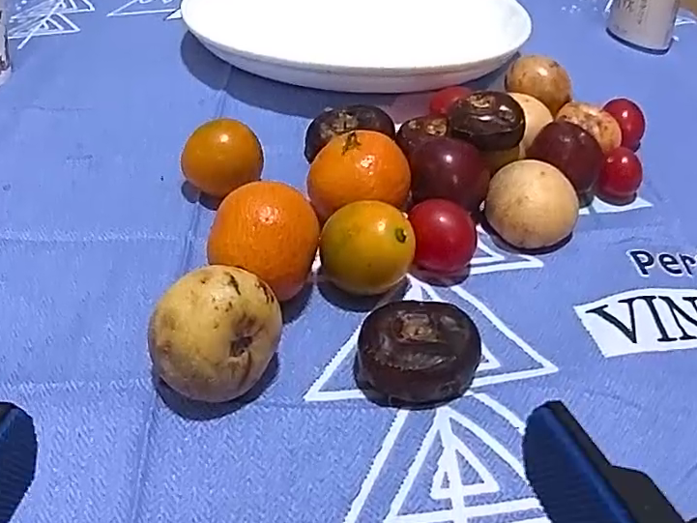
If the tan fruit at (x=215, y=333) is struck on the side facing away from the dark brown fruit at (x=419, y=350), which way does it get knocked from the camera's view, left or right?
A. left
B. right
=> B. right
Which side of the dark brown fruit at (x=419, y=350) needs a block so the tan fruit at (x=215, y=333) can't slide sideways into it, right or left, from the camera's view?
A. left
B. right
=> A. left
